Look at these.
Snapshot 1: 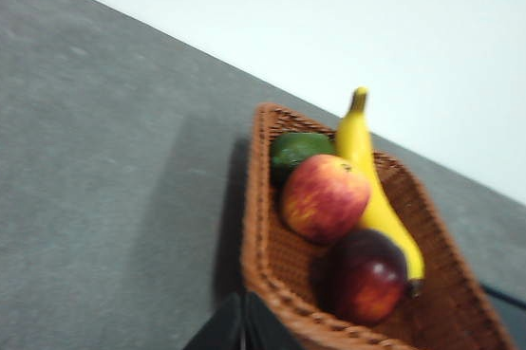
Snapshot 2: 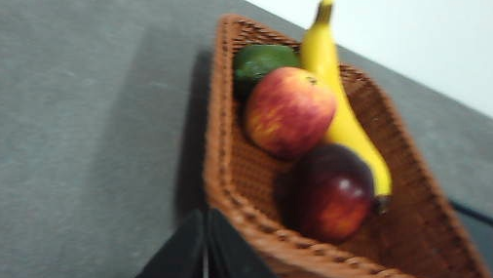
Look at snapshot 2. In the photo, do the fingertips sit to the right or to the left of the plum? left
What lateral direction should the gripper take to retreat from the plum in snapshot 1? left
